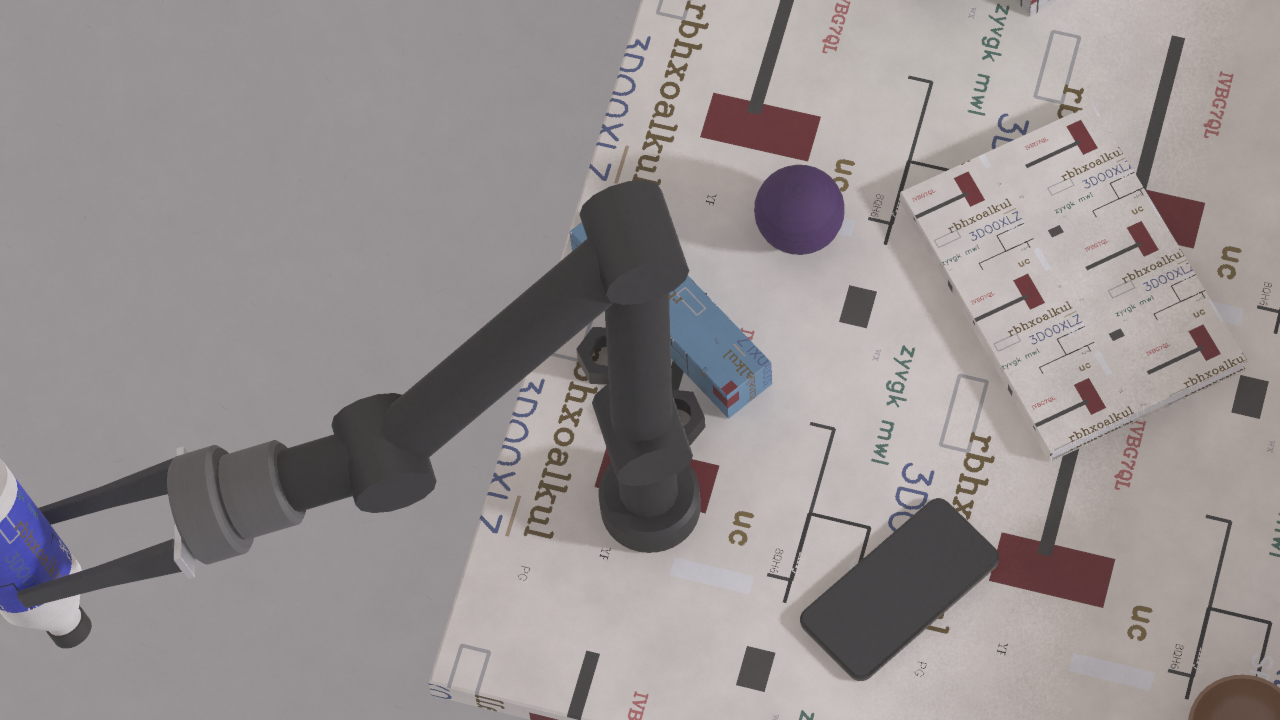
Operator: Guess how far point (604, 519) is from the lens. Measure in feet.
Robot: 11.6 feet.
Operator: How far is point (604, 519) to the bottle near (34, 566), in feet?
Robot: 1.5 feet.
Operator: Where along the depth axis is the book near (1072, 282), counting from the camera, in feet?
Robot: 11.8 feet.
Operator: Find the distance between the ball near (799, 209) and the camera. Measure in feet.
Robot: 11.7 feet.
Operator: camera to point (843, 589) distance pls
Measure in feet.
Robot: 11.5 feet.
